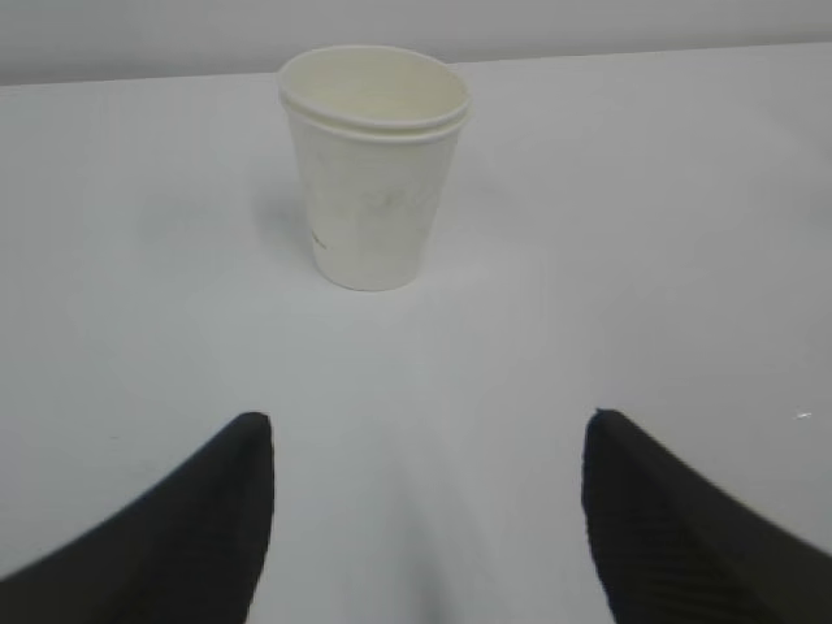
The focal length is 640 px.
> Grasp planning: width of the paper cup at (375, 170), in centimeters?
6.4 cm, roughly.
